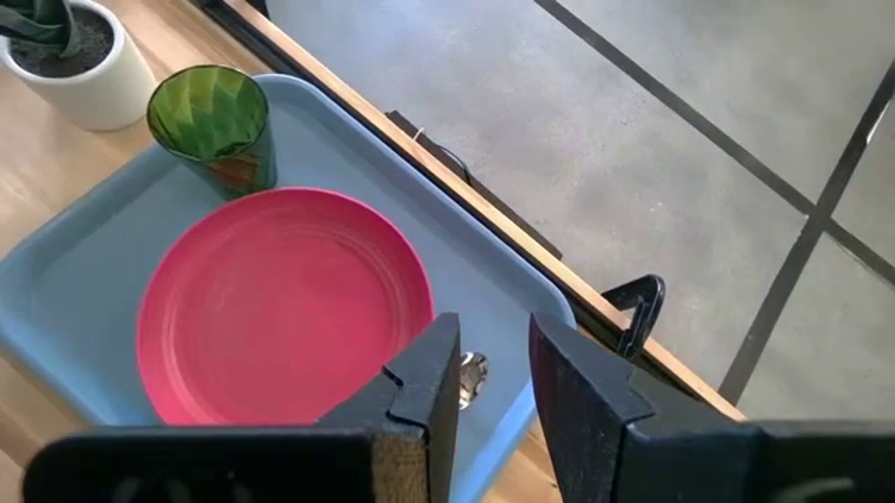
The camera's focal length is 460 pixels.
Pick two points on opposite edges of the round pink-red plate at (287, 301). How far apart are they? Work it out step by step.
True size: about 24.7 cm
Opposite edges: (150, 397), (392, 226)
Size in pixels = sqrt((392 - 150)^2 + (397 - 226)^2) = 296 px
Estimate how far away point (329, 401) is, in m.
0.41
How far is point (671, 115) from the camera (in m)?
1.70
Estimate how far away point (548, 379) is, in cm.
9.0
